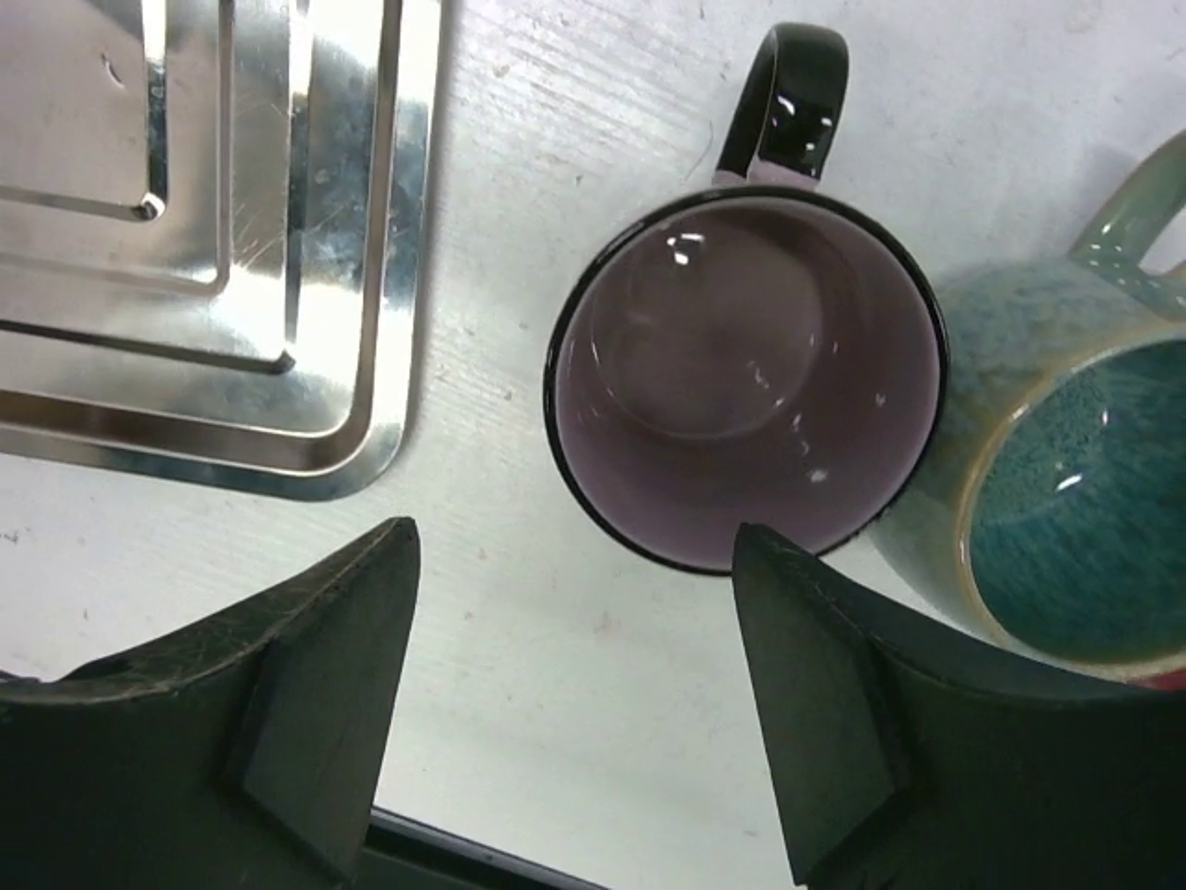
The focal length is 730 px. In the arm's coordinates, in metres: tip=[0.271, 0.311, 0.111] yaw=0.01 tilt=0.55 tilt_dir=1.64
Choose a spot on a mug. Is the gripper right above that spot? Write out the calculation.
Mug: pixel (747, 366)
Where the gripper would land: (579, 498)
Offset right in the image ≈ 0.051 m
Offset up in the image ≈ 0.014 m
Image right, in the arm's axes = (cos(yaw), sin(yaw)) = (cos(0.01), sin(0.01)) = (1.000, 0.010)
Image up, in the arm's axes = (-sin(yaw), cos(yaw)) = (-0.010, 1.000)
Move = offset right * image right + offset up * image up = 0.051 * (1.000, 0.010) + 0.014 * (-0.010, 1.000) = (0.051, 0.015) m
Goal = tip + move = (0.271, 0.311) + (0.051, 0.015) = (0.322, 0.326) m
Distance to move = sqrt(0.051^2 + 0.015^2) = 0.053 m
Lined up (within 0.02 m)? 0.053 >= 0.02, so no
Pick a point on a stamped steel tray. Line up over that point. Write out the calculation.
Stamped steel tray: pixel (215, 158)
Where the gripper would land: (579, 498)
Offset right in the image ≈ -0.117 m
Offset up in the image ≈ 0.078 m
Image right, in the arm's axes = (cos(yaw), sin(yaw)) = (cos(0.01), sin(0.01)) = (1.000, 0.010)
Image up, in the arm's axes = (-sin(yaw), cos(yaw)) = (-0.010, 1.000)
Move = offset right * image right + offset up * image up = -0.117 * (1.000, 0.010) + 0.078 * (-0.010, 1.000) = (-0.118, 0.077) m
Goal = tip + move = (0.271, 0.311) + (-0.118, 0.077) = (0.153, 0.388) m
Distance to move = sqrt((-0.118)^2 + 0.077^2) = 0.141 m
Lined up already (within 0.02 m)? 0.141 >= 0.02, so no
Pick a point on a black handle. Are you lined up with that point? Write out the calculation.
Black handle: pixel (792, 97)
Where the gripper would land: (579, 498)
Offset right in the image ≈ 0.044 m
Offset up in the image ≈ 0.086 m
Image right, in the arm's axes = (cos(yaw), sin(yaw)) = (cos(0.01), sin(0.01)) = (1.000, 0.010)
Image up, in the arm's axes = (-sin(yaw), cos(yaw)) = (-0.010, 1.000)
Move = offset right * image right + offset up * image up = 0.044 * (1.000, 0.010) + 0.086 * (-0.010, 1.000) = (0.043, 0.086) m
Goal = tip + move = (0.271, 0.311) + (0.043, 0.086) = (0.314, 0.397) m
Distance to move = sqrt(0.043^2 + 0.086^2) = 0.096 m
Lined up (within 0.02 m)? 0.096 >= 0.02, so no
